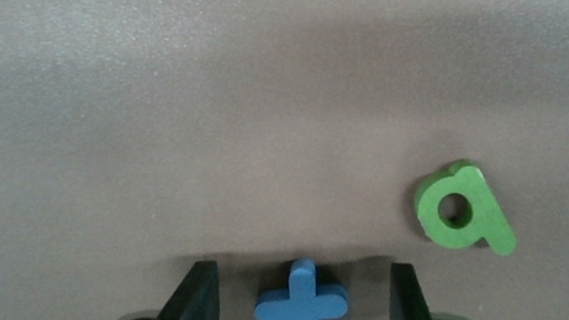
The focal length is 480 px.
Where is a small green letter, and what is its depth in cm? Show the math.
Location: (464, 179)
Endpoints: (428, 236), (495, 201)
Span in pixels = sqrt((495 - 428)^2 + (236 - 201)^2) = 76 px
Real span ≈ 2.3 cm
Distance from the camera = focal length * real span / span in pixels = 480 * 2.3 / 76 = 14.5 cm
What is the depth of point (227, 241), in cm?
15.6
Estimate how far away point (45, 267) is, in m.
0.16
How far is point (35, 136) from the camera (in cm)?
15.0
